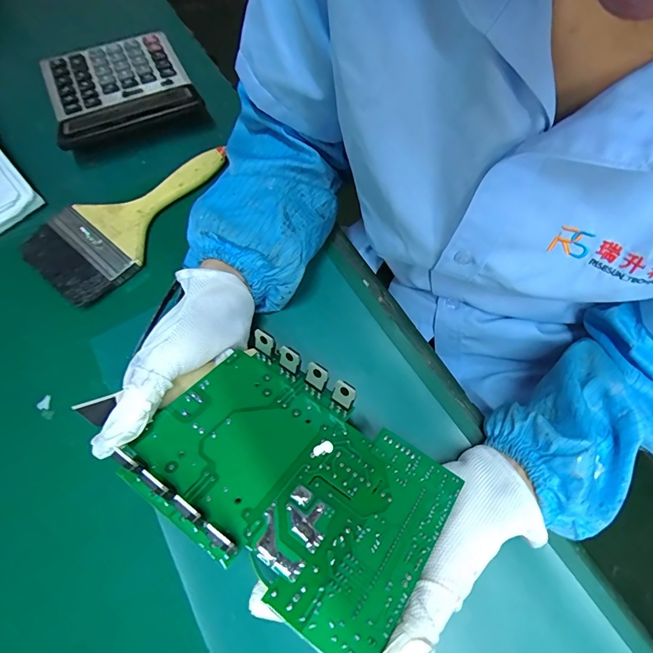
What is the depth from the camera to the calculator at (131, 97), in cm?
43.7
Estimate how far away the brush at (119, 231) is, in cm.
37.8
